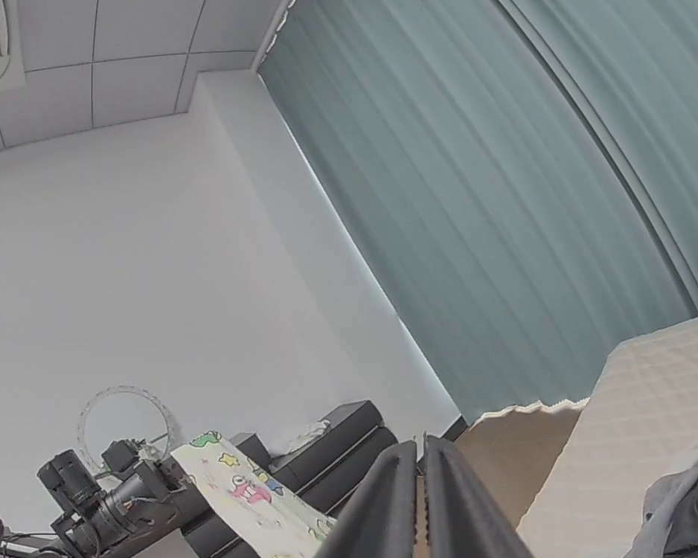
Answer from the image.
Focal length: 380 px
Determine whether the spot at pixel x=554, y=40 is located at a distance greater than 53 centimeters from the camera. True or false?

true

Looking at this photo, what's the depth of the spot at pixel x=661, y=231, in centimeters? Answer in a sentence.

From the lens, the spot at pixel x=661, y=231 is about 110.4 centimeters away.

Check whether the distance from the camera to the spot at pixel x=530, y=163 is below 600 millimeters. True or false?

false

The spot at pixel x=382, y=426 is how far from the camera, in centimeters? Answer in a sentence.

From where the picture was taken, the spot at pixel x=382, y=426 is about 216.9 centimeters away.

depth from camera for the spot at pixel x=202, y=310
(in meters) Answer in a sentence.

The spot at pixel x=202, y=310 appears at a camera distance of 2.275 meters.

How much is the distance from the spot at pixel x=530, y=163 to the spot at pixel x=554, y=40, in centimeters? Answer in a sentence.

The direct distance between the spot at pixel x=530, y=163 and the spot at pixel x=554, y=40 works out to 50.1 centimeters.

